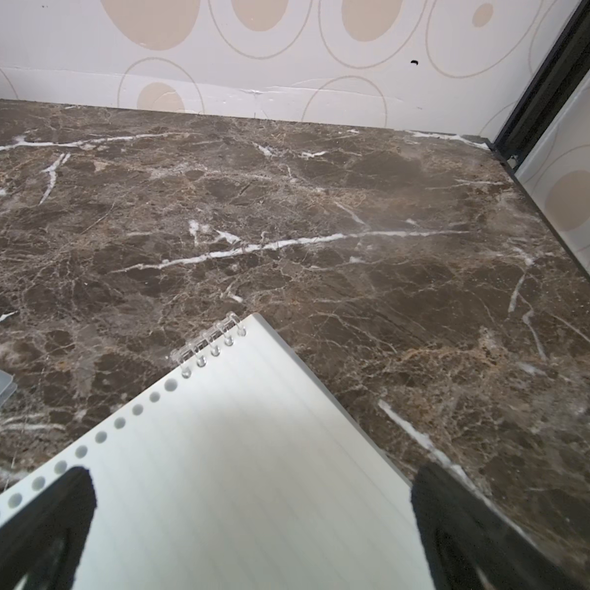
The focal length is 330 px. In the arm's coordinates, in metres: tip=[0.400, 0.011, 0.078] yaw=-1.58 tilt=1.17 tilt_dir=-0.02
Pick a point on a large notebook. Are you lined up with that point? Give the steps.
Large notebook: at (250, 492)
Spot straight below the gripper: (247, 519)
Error right in the image ≈ 0.001 m
Error up in the image ≈ 0.010 m
Image right, in the arm's axes = (cos(yaw), sin(yaw)) = (cos(-1.58), sin(-1.58)) = (-0.009, -1.000)
Image up, in the arm's axes = (-sin(yaw), cos(yaw)) = (1.000, -0.009)
Move = error right × image right + error up × image up = 0.001 × (-0.009, -1.000) + 0.010 × (1.000, -0.009) = (0.010, -0.001) m
Goal = tip + move = (0.400, 0.011) + (0.010, -0.001) = (0.410, 0.010) m
Length of the move = √(0.010² + (-0.001)²) = 0.010 m
Lined up (within 0.02 m)? 0.010 < 0.02, so yes
